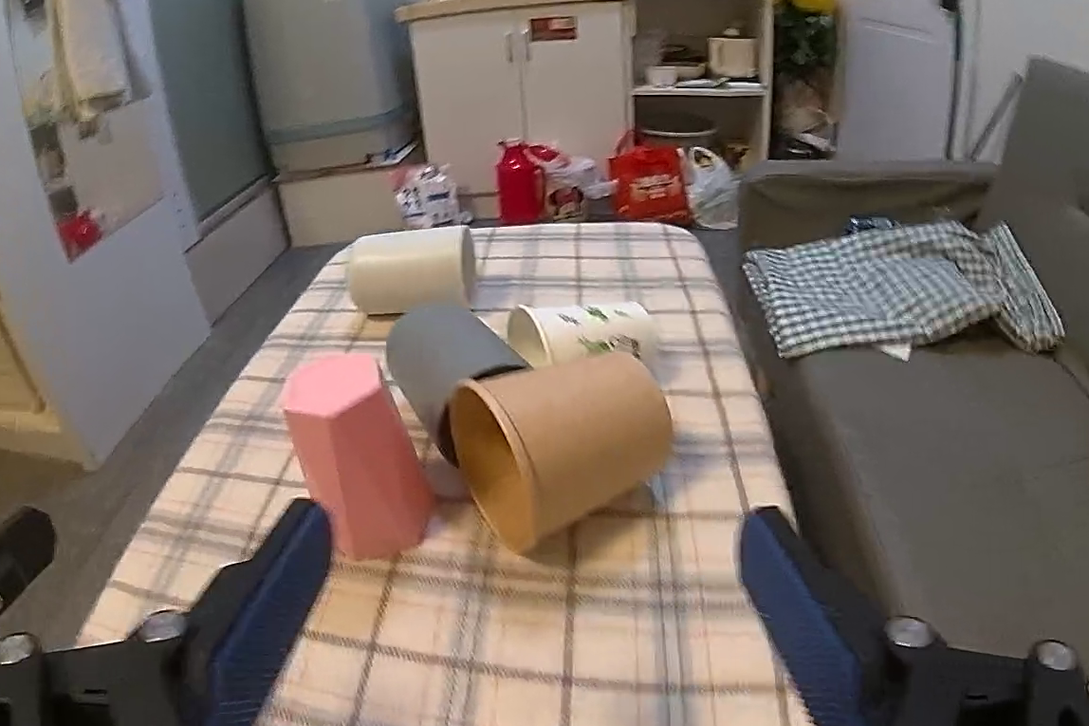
Q: In a selfie-style mirrored version of this photo, is the checked cloth at pixel 909,283 on the left side? Format: JSON
A: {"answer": "yes"}
Q: In a Cartesian frame with y pointing up over the image, would subtracting the y of the pink hexagonal cup at pixel 360,467 from the y of the grey cup at pixel 440,347 give a negative or positive number? Format: JSON
A: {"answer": "positive"}
Q: Suppose a toy car drives from the pink hexagonal cup at pixel 360,467 straight to the photo's left side. Does it have to cross the middle of the photo? Format: JSON
A: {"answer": "no"}
